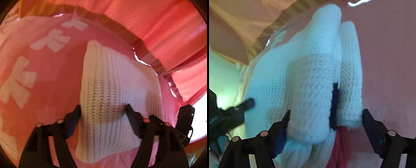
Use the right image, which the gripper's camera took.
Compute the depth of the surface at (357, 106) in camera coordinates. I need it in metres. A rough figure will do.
~0.10 m
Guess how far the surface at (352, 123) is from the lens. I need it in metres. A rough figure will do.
~0.09 m
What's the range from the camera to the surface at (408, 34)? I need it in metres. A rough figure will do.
~0.10 m
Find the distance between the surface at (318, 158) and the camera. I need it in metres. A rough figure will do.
~0.10 m
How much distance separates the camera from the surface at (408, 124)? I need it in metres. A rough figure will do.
~0.07 m
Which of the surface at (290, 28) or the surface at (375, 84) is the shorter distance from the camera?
The surface at (375, 84)
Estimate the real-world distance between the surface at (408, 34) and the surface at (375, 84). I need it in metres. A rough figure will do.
~0.10 m
